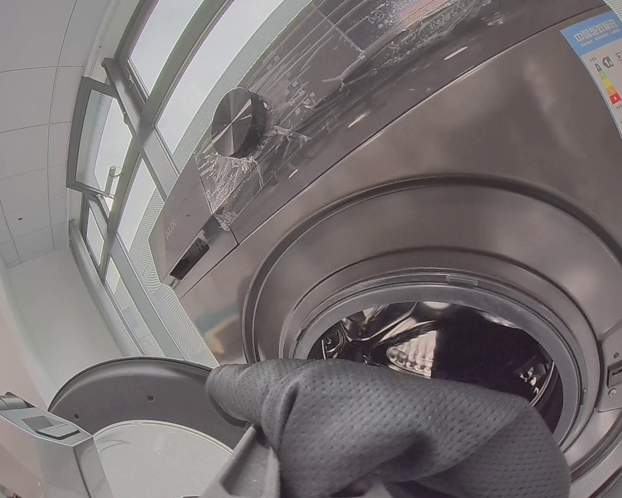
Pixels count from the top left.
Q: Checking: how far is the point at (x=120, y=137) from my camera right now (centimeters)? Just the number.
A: 158.0
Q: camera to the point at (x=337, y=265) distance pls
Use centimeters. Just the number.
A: 20.6
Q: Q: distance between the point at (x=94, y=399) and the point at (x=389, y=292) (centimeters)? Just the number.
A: 38.5
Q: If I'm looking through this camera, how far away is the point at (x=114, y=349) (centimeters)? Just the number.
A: 259.9
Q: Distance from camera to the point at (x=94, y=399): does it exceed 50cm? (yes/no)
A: no
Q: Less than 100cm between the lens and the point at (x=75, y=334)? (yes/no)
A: no
